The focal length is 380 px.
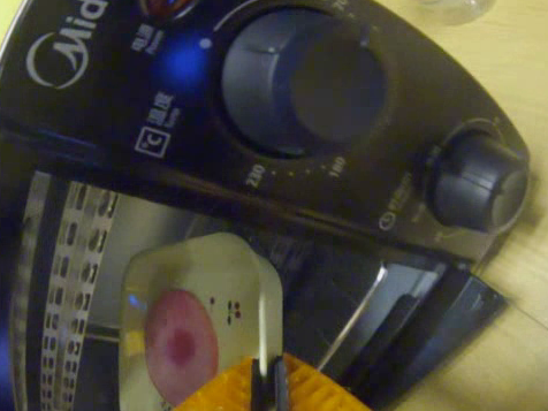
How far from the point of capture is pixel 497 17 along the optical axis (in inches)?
6.77

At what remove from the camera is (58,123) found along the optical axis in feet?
0.213

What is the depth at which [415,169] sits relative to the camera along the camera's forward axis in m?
0.105

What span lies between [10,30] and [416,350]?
7.69 inches

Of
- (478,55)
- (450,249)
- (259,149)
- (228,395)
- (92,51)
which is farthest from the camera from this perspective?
(478,55)

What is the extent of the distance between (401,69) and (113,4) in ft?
0.241

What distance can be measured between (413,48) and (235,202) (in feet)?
0.227

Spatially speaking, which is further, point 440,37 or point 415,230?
point 440,37

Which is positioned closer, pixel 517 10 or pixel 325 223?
pixel 325 223

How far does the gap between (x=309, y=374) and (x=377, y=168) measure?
0.282ft

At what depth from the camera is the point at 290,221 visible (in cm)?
9.6

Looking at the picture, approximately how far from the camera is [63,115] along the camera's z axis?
2.55 inches

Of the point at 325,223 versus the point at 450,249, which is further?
the point at 450,249

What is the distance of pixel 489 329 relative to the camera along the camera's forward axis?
16.2 centimetres

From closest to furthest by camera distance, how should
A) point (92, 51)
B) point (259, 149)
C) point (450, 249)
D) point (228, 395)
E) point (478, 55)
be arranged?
1. point (92, 51)
2. point (259, 149)
3. point (228, 395)
4. point (450, 249)
5. point (478, 55)

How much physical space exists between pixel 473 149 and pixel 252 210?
0.071m

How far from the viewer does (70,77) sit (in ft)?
0.205

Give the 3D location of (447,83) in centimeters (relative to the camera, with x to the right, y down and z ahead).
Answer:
(5.3, -4.3, 9.9)

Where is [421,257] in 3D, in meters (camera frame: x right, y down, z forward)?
(0.054, 0.021, 0.126)

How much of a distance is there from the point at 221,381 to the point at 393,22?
0.140m

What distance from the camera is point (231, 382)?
0.381 ft

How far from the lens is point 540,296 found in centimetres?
14.0

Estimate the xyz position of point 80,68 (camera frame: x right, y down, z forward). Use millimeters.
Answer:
(-39, -32, 63)
